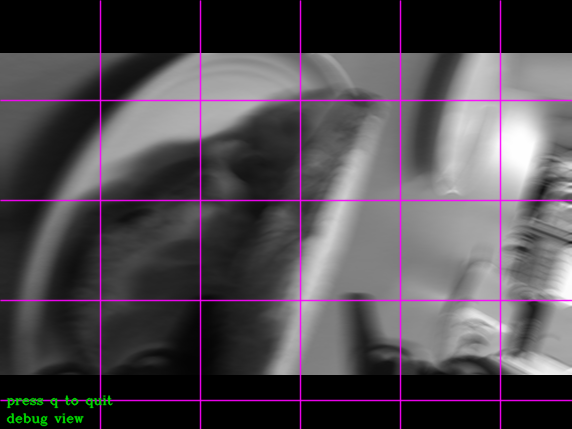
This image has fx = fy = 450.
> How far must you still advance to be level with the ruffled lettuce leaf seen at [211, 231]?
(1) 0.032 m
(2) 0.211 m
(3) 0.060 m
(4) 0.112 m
(1)
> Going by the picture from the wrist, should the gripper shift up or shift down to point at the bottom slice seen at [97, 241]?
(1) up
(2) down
(1)
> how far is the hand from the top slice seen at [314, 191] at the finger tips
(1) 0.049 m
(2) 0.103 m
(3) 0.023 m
(1)
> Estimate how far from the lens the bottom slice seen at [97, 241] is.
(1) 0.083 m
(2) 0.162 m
(2)
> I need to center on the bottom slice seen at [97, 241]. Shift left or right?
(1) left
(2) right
(1)
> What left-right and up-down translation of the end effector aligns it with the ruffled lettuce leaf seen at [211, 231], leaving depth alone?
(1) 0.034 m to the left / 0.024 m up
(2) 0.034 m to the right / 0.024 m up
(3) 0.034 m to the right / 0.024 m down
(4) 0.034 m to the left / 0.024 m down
(1)
